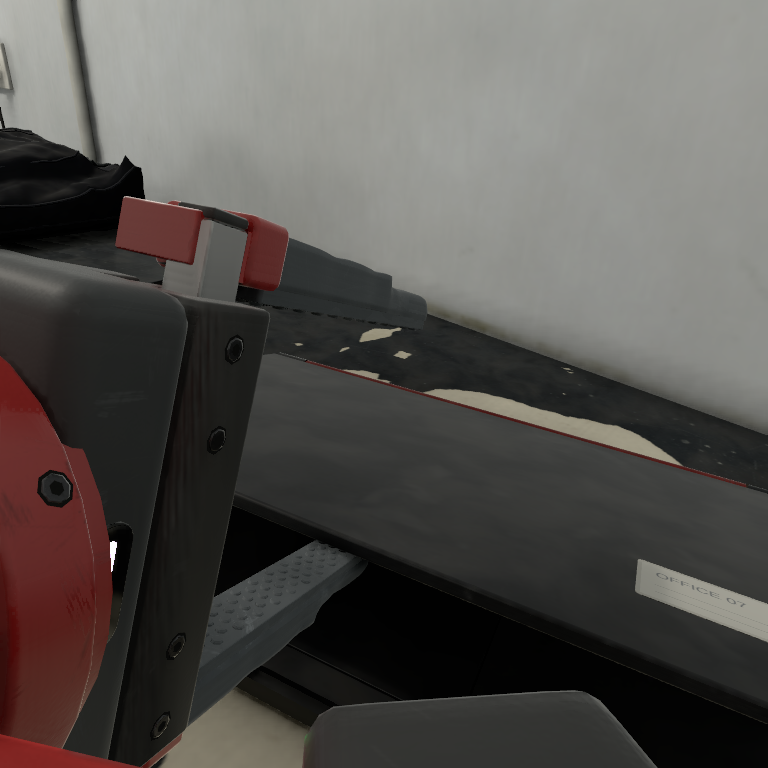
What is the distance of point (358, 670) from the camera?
251 mm

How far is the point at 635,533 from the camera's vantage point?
0.257 m

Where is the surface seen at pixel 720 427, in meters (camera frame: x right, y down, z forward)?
(0.278, 0.036, 0.487)

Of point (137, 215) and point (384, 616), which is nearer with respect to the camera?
point (137, 215)

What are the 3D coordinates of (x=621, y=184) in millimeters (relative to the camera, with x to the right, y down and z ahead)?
(200, -168, 497)

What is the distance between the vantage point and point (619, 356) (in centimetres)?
54.7

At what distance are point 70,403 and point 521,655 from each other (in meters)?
0.247

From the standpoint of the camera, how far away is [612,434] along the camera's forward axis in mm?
468

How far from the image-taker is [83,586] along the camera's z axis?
63 mm

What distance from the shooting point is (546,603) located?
0.186m

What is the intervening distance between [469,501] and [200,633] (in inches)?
6.52

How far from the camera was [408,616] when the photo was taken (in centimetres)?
27.8

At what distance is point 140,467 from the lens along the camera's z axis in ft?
0.265

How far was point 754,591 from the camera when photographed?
0.223 m

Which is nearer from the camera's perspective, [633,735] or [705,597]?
[705,597]

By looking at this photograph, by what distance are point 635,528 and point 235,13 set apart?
758mm

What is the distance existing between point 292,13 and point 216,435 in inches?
28.33

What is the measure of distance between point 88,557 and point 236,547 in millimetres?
259

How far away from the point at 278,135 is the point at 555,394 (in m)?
0.487

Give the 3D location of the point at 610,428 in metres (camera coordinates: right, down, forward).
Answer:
(0.183, 0.036, 0.476)

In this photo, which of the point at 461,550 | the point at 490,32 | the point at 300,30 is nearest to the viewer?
the point at 461,550

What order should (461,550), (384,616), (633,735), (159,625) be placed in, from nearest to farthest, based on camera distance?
(159,625) < (461,550) < (633,735) < (384,616)

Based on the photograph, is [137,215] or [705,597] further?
[705,597]
